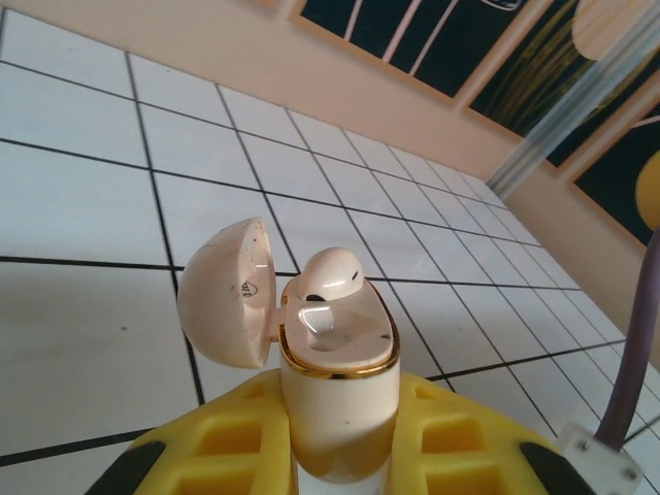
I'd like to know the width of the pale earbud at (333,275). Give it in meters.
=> Approximately 0.015 meters
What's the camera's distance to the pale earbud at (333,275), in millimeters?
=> Approximately 92 millimeters
